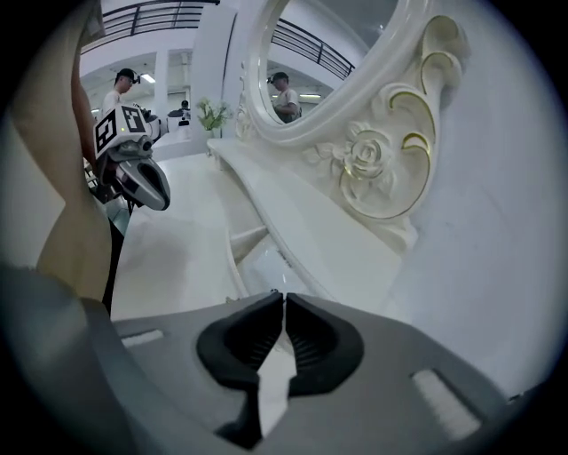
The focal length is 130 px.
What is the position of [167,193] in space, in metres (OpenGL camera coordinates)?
(-0.203, 0.058, -0.185)

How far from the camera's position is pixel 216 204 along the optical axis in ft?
1.061

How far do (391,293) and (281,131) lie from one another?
35.8cm

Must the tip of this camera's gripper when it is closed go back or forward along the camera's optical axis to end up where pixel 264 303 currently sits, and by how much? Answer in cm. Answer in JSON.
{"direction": "back", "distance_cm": 1.9}

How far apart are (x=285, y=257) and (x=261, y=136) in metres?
0.381

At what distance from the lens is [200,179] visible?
408mm

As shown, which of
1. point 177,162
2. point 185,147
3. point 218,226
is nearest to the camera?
point 218,226

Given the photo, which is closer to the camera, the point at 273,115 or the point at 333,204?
the point at 333,204

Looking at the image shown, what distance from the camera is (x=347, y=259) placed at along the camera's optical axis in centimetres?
14.9

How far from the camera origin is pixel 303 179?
289mm

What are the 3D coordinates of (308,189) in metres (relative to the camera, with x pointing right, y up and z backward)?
(0.048, 0.075, -0.261)

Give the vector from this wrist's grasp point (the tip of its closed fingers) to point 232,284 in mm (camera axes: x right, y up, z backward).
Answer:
(-74, -37, -86)

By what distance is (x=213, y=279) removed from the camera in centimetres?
19.2

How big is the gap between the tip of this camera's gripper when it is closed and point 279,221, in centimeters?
9.2

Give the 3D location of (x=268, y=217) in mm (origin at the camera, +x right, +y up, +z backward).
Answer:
(-22, 13, -179)

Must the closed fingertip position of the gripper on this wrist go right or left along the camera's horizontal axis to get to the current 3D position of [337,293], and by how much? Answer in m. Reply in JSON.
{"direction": "right", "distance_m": 0.058}

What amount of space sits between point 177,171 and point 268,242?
1.844 ft

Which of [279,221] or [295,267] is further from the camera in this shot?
[279,221]

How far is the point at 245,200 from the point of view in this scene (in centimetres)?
35.6

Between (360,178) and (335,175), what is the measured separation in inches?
2.19

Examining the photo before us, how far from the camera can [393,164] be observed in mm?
130

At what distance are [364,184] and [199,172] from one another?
1.771 feet

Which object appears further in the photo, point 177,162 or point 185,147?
point 185,147

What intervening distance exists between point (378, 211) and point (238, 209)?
296 mm

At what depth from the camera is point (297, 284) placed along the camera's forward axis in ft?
0.461

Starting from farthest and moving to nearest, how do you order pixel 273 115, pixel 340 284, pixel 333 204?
pixel 273 115 > pixel 333 204 > pixel 340 284

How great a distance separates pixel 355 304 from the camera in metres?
0.110
